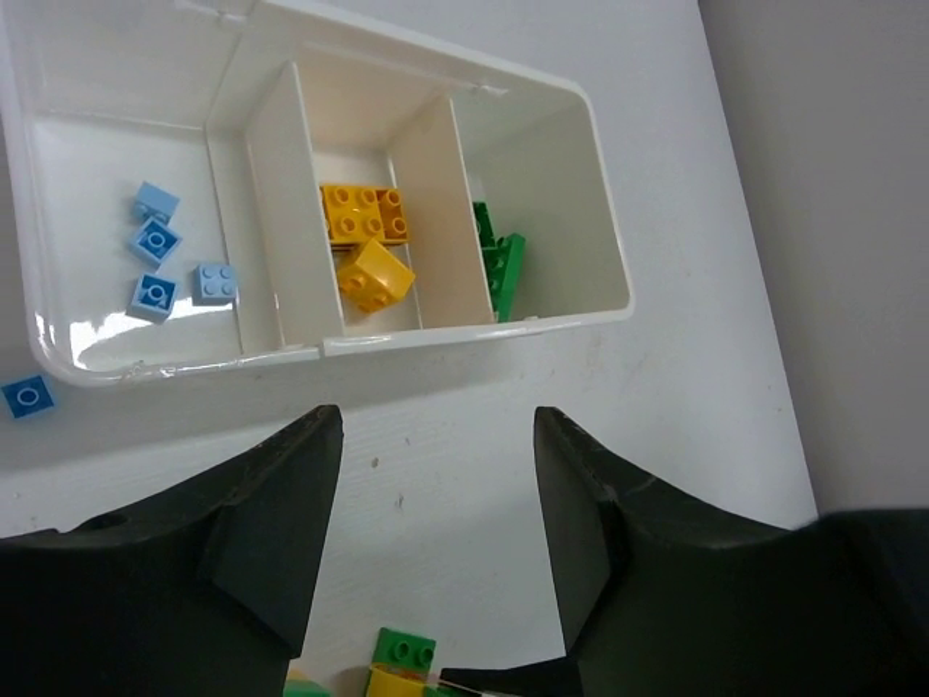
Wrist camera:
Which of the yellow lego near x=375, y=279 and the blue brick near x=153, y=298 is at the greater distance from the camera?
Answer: yellow lego
